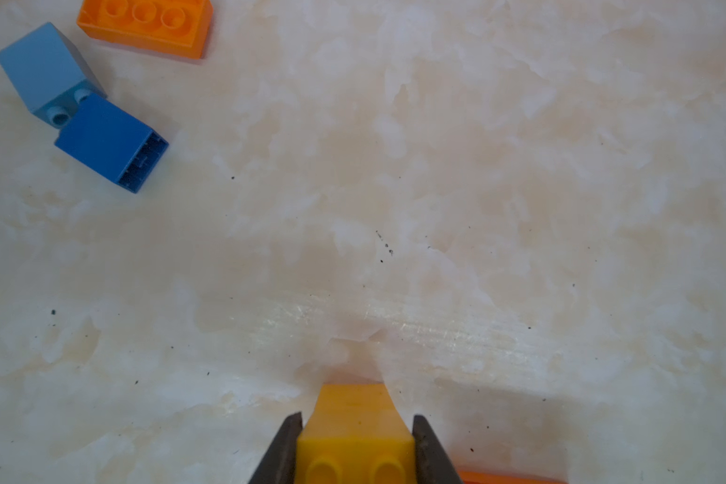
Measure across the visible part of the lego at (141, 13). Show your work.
Real size ~ 6.7 cm
Edges: (83, 2), (208, 27)
Size in the image = sqrt((208 - 83)**2 + (27 - 2)**2) = 127 px
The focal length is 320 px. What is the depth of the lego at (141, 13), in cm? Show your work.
Distance from the camera = focal length * real size / size in the image = 320 * 6.7 / 127 = 16.9 cm
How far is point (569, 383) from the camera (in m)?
0.161
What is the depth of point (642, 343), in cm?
16.4
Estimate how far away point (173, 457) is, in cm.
15.2
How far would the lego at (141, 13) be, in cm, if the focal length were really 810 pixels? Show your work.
Distance from the camera = focal length * real size / size in the image = 810 * 6.7 / 127 = 42.7 cm
